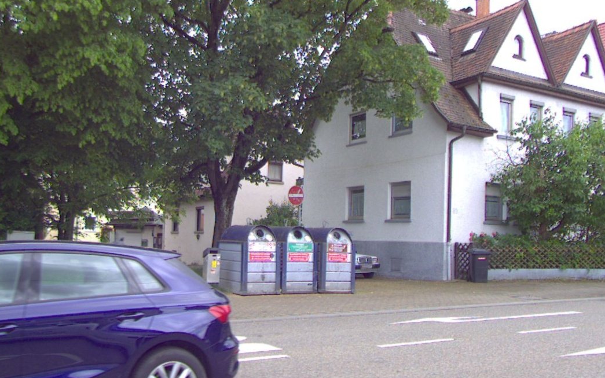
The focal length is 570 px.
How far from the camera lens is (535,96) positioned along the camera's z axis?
2371 centimetres

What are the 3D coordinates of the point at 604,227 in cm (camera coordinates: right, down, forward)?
(1088, 140, 2252)

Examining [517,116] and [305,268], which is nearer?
[305,268]

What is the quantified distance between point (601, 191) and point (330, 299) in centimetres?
1161

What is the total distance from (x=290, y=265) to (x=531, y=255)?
10.0m

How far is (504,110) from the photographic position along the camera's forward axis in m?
22.8

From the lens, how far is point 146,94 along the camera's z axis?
46.8 ft

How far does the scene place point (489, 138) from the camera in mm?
22020

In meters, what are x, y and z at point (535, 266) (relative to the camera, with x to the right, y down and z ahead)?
(7.78, 2.56, 20.51)

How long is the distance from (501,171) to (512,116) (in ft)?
7.12

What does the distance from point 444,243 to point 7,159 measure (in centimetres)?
1418

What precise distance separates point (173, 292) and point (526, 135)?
18.7 metres

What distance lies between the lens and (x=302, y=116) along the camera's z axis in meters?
19.3

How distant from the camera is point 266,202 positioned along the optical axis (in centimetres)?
3509

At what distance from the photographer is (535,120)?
20.5 m

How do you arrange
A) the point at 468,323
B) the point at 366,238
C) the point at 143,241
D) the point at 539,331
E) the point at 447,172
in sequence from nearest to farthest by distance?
the point at 539,331, the point at 468,323, the point at 447,172, the point at 366,238, the point at 143,241

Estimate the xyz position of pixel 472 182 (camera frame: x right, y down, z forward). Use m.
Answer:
(5.92, -0.18, 21.39)

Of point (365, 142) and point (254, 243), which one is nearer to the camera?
point (254, 243)

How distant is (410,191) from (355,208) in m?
3.29

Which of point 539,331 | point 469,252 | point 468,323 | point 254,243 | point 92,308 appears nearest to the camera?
point 92,308

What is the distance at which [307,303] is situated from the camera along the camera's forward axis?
12286 millimetres

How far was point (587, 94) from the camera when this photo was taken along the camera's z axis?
25.4 meters
